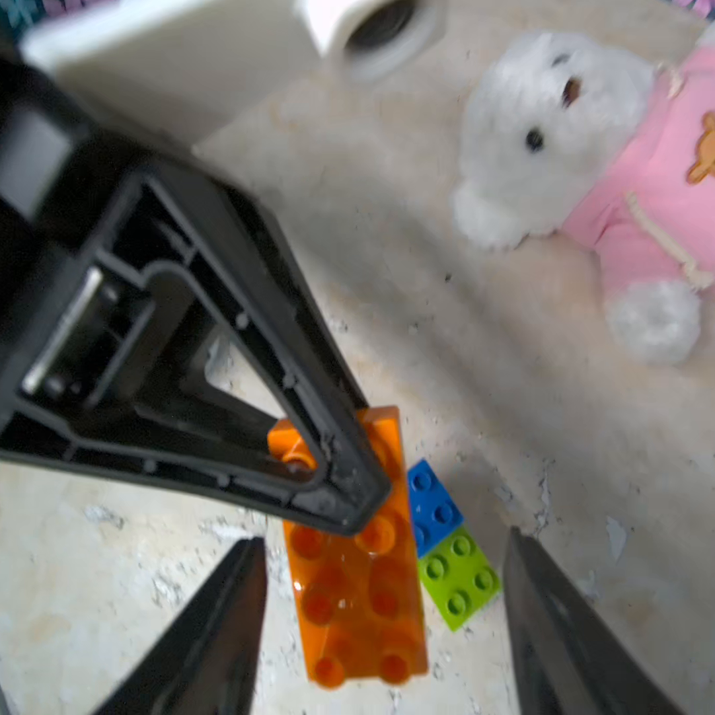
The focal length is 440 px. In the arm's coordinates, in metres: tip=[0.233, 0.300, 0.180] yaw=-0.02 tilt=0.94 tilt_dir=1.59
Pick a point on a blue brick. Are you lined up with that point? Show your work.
Blue brick: pixel (437, 518)
Going straight down, the gripper lands at: (388, 558)
Offset right in the picture ~ 0.023 m
Offset up in the picture ~ 0.015 m
Picture right, in the arm's axes = (cos(yaw), sin(yaw)) = (cos(-0.02), sin(-0.02)) = (1.000, -0.020)
Picture up, in the arm's axes = (-sin(yaw), cos(yaw)) = (0.020, 1.000)
Move = offset right * picture right + offset up * picture up = 0.023 * (1.000, -0.020) + 0.015 * (0.020, 1.000) = (0.023, 0.015) m
New position = tip + move = (0.233, 0.300) + (0.023, 0.015) = (0.256, 0.315) m
Distance to move = sqrt(0.023**2 + 0.015**2) = 0.027 m
Lined up (within 0.02 m)? 0.027 >= 0.02, so no
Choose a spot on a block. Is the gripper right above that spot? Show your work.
Block: pixel (454, 570)
Going straight down, the gripper lands at: (388, 558)
Offset right in the picture ~ 0.031 m
Offset up in the picture ~ -0.003 m
Picture right, in the arm's axes = (cos(yaw), sin(yaw)) = (cos(-0.02), sin(-0.02)) = (1.000, -0.020)
Picture up, in the arm's axes = (-sin(yaw), cos(yaw)) = (0.020, 1.000)
Move = offset right * picture right + offset up * picture up = 0.031 * (1.000, -0.020) + (-0.003) * (0.020, 1.000) = (0.031, -0.004) m
New position = tip + move = (0.233, 0.300) + (0.031, -0.004) = (0.264, 0.296) m
Distance to move = sqrt(0.031**2 + (-0.004)**2) = 0.031 m
Lined up (within 0.02 m)? 0.031 >= 0.02, so no
